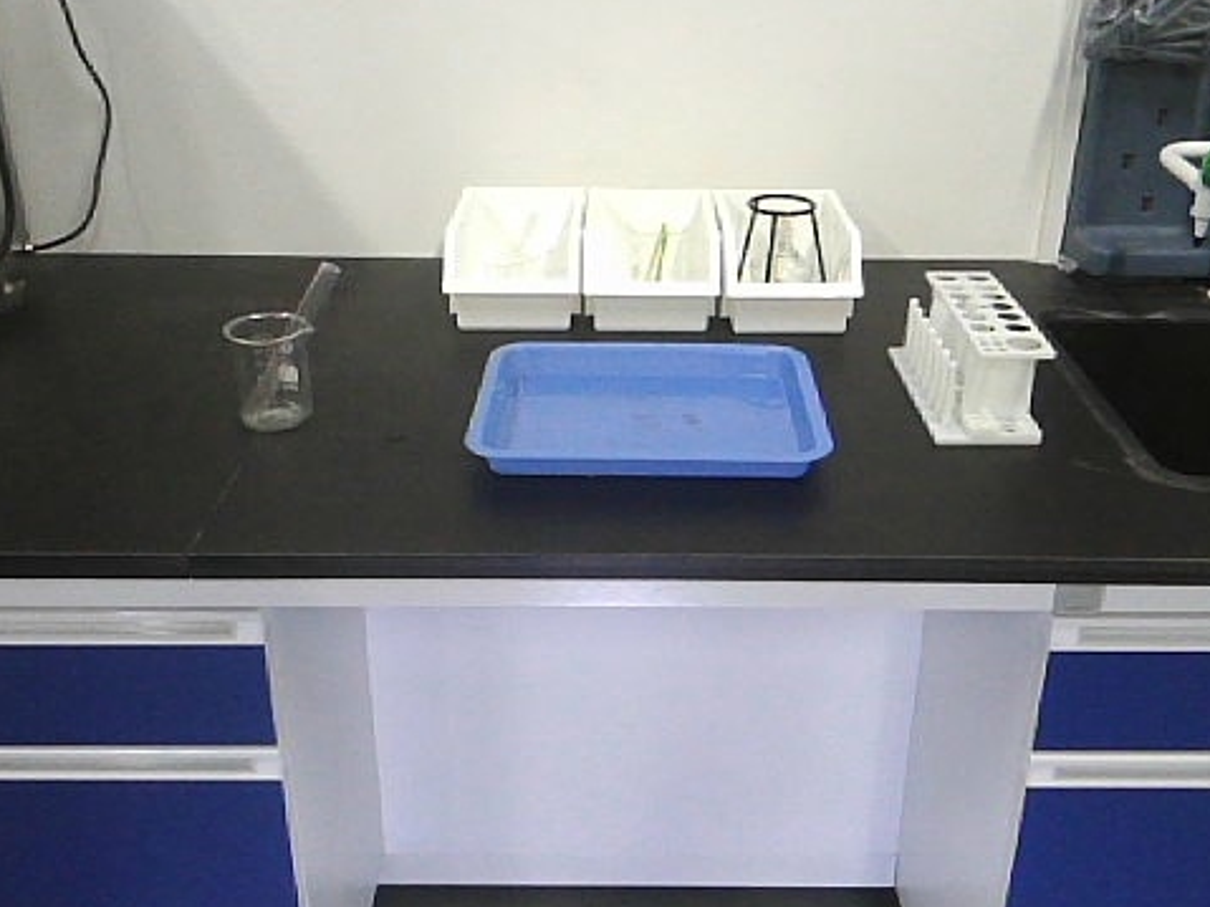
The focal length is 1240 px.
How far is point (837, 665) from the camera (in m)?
1.491
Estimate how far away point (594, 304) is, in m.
1.424
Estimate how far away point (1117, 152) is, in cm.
158.0
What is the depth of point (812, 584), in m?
1.024
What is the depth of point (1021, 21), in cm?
153.5
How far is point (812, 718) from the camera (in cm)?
151.9
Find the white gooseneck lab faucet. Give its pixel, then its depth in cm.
(1208, 168), 127.4 cm
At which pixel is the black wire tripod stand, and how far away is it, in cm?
(776, 205), 156.2 cm
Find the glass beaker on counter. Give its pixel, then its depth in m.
(274, 347), 1.201 m
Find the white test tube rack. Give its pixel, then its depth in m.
(966, 362), 1.172 m
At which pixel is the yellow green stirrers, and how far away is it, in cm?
(658, 261), 156.4 cm
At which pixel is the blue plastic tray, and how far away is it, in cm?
(541, 410), 123.9 cm
